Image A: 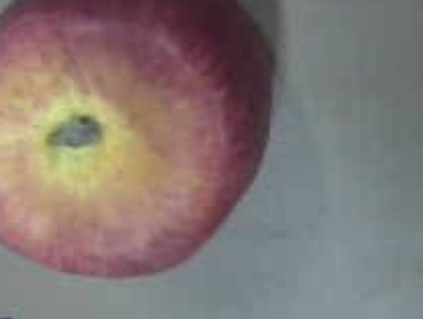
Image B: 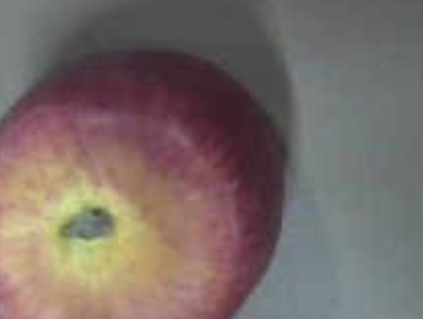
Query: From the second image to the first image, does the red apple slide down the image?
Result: no
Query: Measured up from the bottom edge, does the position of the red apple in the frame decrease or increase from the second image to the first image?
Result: increase
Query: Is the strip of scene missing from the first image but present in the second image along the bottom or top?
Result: top
